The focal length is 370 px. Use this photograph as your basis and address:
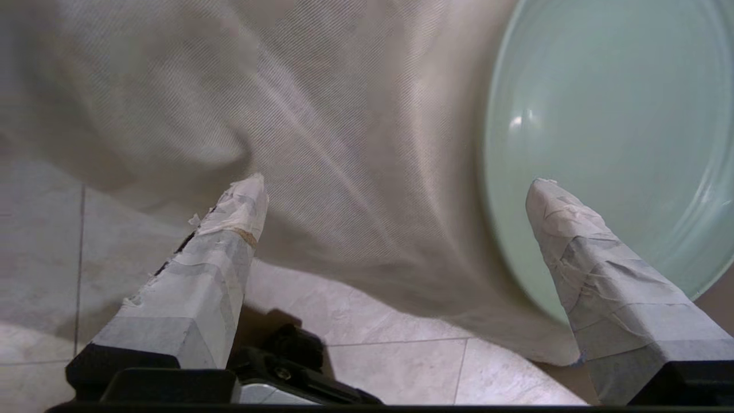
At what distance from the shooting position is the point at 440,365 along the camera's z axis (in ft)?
2.60

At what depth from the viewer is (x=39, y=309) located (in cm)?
51.2

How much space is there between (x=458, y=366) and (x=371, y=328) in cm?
23.9

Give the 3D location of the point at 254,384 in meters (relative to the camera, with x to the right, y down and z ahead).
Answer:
(-0.123, 0.185, 0.399)

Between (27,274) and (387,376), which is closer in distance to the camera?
(27,274)

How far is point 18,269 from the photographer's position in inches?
19.37

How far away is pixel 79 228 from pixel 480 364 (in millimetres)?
797

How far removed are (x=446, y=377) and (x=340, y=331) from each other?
27.7cm

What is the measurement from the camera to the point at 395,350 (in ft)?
2.42

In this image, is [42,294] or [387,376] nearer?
[42,294]

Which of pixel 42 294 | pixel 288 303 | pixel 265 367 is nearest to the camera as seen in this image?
pixel 265 367

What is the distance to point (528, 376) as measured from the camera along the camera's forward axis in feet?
2.98

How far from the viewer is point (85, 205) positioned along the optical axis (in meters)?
0.51

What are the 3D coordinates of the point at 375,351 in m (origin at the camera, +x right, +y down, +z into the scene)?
(0.013, 0.270, 0.722)

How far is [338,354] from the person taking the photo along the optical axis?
702 millimetres

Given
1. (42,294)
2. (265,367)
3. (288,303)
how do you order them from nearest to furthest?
(265,367), (42,294), (288,303)

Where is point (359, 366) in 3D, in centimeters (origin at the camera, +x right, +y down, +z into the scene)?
(-1.7, 30.0, 72.0)

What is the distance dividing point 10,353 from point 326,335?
0.46m

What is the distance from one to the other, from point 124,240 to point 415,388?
2.027 ft

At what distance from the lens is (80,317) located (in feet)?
1.75

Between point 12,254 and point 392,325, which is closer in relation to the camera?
point 12,254

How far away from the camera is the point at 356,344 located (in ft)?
2.33

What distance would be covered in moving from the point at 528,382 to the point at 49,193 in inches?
40.19
